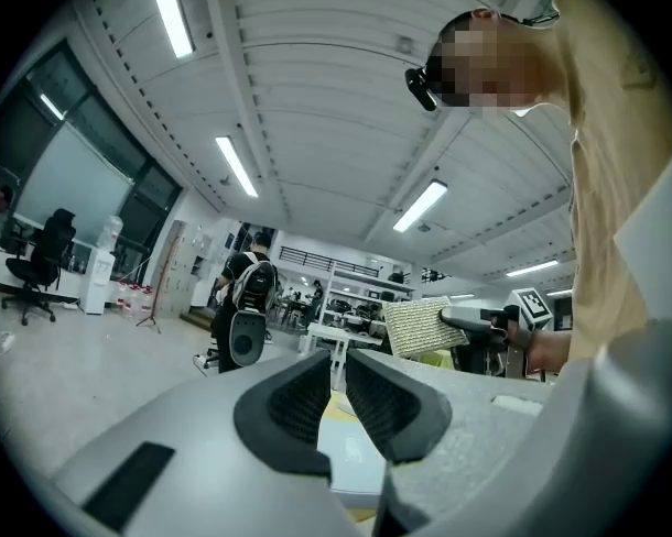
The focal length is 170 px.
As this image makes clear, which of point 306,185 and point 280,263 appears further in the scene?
point 280,263

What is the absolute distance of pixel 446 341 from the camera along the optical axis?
213 mm

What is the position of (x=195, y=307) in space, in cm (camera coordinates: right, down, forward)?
(-342.1, 96.1, 331.6)

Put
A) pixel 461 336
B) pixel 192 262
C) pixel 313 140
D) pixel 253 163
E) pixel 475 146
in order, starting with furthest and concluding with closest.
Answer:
1. pixel 192 262
2. pixel 253 163
3. pixel 313 140
4. pixel 475 146
5. pixel 461 336

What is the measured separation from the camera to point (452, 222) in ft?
8.670

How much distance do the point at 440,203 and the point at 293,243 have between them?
195.67 inches

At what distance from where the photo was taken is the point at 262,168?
2.201 m

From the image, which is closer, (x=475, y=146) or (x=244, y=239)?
(x=475, y=146)

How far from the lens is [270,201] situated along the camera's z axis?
3.470 metres

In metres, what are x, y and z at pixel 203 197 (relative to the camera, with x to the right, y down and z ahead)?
(-3.221, -1.711, 3.230)

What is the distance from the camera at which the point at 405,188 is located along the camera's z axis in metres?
1.978

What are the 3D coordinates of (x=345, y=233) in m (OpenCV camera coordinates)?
(0.240, -0.898, 4.229)

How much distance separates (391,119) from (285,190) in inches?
89.15

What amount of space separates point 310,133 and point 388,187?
1356 millimetres

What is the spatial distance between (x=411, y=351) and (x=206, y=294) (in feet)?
15.802

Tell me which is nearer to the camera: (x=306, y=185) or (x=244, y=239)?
(x=306, y=185)

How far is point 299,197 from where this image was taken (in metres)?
3.108

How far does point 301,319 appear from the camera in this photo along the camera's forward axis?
5.136m

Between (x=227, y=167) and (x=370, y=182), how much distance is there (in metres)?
2.639

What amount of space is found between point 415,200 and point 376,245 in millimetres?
2352

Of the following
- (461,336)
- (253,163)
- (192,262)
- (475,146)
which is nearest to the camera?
(461,336)

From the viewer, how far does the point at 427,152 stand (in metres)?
1.377

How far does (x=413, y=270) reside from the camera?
4.158 m
